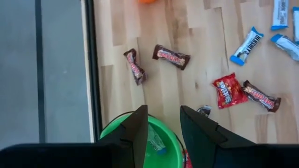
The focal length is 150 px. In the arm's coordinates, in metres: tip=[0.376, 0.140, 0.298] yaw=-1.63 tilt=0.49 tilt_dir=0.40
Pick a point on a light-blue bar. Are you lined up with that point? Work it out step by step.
Light-blue bar: at (156, 142)
Spot straight below the gripper: (181, 101)
Offset right in the image: about -0.064 m
Offset up in the image: about -0.104 m
Image right, in the arm's axes = (cos(yaw), sin(yaw)) = (cos(-1.63), sin(-1.63)) = (-0.059, -0.998)
Image up, in the arm's axes = (-sin(yaw), cos(yaw)) = (0.998, -0.059)
Move = offset right * image right + offset up * image up = -0.064 * (-0.059, -0.998) + (-0.104) * (0.998, -0.059) = (-0.100, 0.070) m
Target = tip + move = (0.376, 0.140) + (-0.100, 0.070) = (0.276, 0.210) m
Distance to move = sqrt((-0.100)^2 + 0.070^2) = 0.122 m
Lined up (within 0.02 m)? 0.122 >= 0.02, so no
